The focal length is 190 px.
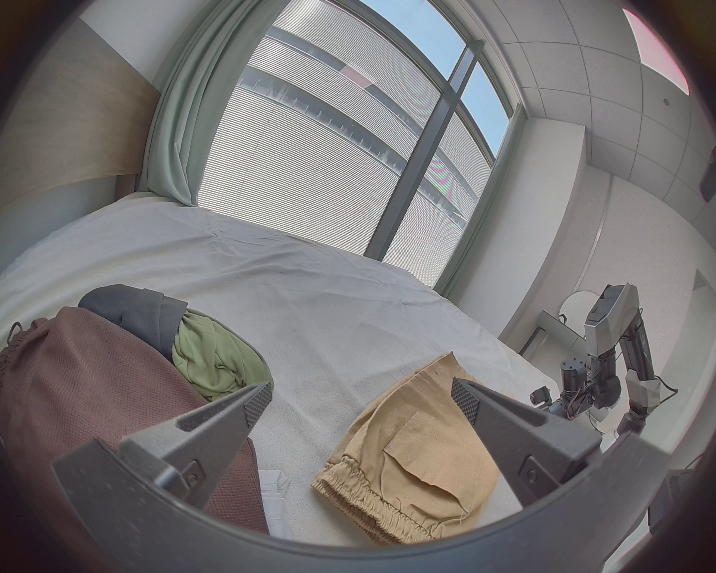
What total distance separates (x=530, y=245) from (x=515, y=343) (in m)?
1.19

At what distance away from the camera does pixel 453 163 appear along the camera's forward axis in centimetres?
149.2

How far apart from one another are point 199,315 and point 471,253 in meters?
2.28

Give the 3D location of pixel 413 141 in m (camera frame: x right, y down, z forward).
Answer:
(0.449, -1.167, 1.290)

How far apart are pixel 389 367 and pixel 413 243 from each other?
4.983ft

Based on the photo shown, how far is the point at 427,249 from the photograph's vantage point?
1821 mm

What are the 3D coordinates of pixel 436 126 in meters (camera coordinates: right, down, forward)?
(0.637, -1.283, 1.199)

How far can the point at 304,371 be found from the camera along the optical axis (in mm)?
268

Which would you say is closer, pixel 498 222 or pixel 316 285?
pixel 316 285

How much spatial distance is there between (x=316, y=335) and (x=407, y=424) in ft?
0.72

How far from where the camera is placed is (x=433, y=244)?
6.005 feet

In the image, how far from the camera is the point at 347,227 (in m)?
1.40

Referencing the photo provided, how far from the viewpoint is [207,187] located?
0.77m

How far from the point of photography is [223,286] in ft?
1.11

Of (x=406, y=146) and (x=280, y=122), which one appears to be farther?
(x=406, y=146)

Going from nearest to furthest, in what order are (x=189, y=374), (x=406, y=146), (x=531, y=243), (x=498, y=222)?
(x=189, y=374), (x=406, y=146), (x=531, y=243), (x=498, y=222)

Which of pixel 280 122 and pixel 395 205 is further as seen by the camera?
pixel 395 205

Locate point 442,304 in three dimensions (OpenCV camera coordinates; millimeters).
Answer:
(532, 109, 1139)

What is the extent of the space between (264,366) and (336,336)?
181mm

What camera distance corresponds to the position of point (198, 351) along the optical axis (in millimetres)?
166

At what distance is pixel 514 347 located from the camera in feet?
6.23

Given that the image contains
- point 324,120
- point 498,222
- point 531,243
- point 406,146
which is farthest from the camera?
point 498,222

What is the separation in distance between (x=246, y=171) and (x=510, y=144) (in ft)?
8.61
